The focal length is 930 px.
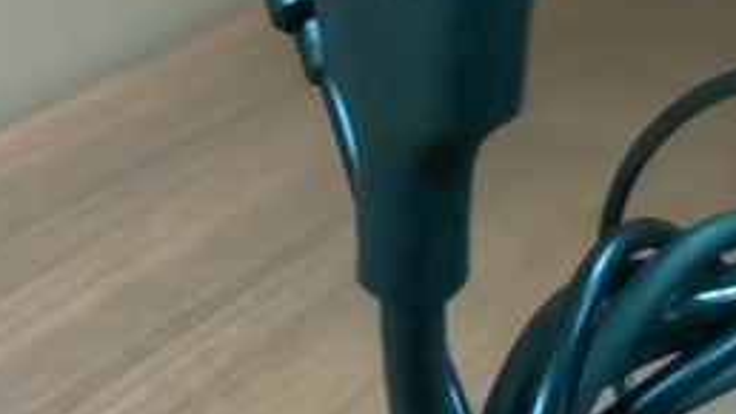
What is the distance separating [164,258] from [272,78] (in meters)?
0.184

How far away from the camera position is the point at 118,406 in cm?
48.1

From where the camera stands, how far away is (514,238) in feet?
1.807

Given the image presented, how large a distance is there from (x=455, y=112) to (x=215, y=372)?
1.508 ft

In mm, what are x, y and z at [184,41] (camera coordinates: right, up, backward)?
(-134, 123, -725)

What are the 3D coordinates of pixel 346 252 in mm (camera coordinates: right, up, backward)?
(-11, -27, -552)

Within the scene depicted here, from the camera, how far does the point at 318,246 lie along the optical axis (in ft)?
1.827

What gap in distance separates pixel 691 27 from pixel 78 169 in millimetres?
463

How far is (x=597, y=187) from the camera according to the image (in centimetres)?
58.1

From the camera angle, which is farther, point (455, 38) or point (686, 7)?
point (686, 7)

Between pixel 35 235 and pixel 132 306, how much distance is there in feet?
0.295

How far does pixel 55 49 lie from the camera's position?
26.45 inches

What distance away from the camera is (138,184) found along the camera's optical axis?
1.992 feet

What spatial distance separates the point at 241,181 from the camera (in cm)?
60.2

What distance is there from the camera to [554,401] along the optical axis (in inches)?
3.68

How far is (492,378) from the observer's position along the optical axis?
47.7cm

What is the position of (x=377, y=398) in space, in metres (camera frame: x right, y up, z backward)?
(0.006, -0.098, -0.474)

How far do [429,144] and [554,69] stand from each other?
0.647 metres
